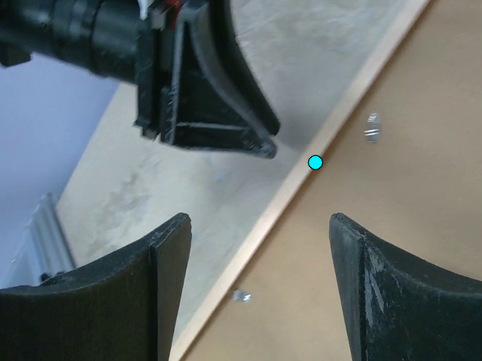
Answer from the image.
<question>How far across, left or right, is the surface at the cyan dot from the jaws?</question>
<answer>Right by 4.1 centimeters</answer>
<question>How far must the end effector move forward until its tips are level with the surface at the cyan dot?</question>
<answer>8.8 centimeters</answer>
